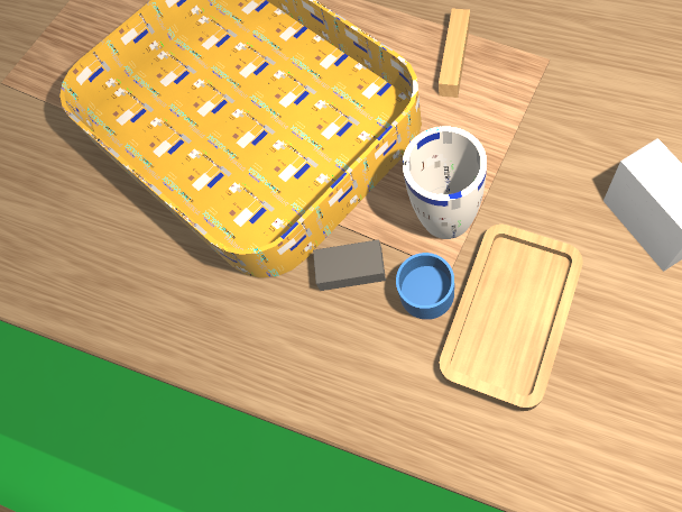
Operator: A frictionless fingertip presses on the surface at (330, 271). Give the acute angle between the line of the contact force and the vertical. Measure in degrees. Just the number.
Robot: 0
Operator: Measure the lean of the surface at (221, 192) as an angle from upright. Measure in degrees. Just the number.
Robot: 90
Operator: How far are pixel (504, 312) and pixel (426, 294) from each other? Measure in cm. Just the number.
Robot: 6
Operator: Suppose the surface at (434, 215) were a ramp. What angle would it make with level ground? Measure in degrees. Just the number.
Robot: 87
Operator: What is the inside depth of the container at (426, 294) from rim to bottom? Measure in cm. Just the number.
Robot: 2
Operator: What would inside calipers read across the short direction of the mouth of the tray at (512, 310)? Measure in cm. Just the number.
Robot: 6
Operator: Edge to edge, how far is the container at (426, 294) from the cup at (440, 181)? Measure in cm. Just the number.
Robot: 2
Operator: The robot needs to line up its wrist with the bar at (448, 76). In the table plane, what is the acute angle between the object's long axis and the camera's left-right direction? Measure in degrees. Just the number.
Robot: 78
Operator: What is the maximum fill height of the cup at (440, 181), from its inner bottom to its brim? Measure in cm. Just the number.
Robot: 8
